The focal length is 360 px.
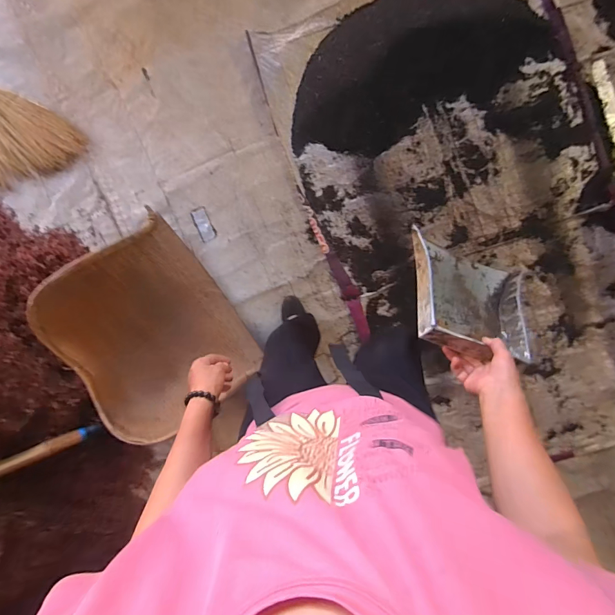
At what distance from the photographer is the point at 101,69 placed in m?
1.235

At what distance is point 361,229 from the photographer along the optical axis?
129.4cm

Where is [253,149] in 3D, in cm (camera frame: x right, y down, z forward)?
(-18.8, -55.4, 126.0)

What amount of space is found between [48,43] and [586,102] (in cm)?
183.2

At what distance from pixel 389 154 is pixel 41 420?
145.4cm

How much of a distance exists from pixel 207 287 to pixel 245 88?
0.701 metres

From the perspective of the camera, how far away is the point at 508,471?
0.424 m

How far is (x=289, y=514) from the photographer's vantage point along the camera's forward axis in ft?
0.821

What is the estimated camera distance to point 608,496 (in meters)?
1.337

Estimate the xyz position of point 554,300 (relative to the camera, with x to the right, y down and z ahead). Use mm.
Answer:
(876, -24, 1278)

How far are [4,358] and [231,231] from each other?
83.2cm

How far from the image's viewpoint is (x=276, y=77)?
1.209 m

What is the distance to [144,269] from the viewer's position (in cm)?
124.2

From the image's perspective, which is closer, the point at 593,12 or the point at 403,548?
the point at 403,548

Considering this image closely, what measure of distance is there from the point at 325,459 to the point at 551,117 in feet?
4.738

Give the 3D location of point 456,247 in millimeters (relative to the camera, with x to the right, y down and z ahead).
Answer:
(531, -212, 1281)

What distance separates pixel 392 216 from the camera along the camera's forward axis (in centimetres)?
128.7

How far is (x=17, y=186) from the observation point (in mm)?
1274

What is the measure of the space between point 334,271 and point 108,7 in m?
1.163

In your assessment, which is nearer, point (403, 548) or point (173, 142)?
point (403, 548)
